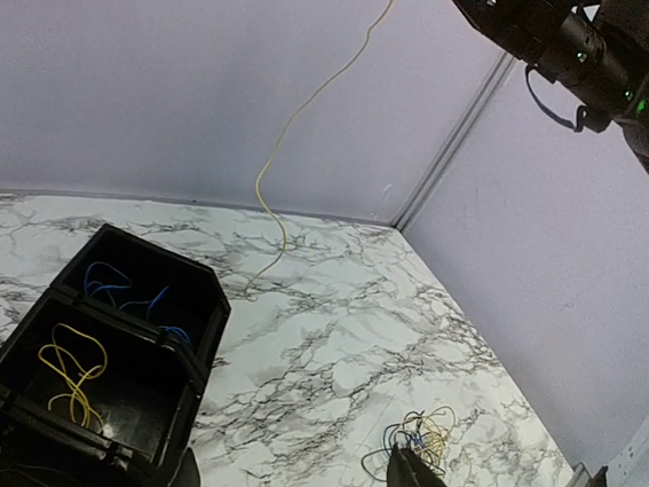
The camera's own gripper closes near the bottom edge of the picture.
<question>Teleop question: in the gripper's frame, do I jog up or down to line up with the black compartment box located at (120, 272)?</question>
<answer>You'd move down.</answer>
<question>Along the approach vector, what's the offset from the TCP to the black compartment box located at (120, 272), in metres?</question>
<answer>Around 0.335 metres forward.</answer>
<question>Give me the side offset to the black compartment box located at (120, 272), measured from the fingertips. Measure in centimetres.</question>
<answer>Just about 20.7 centimetres left.</answer>
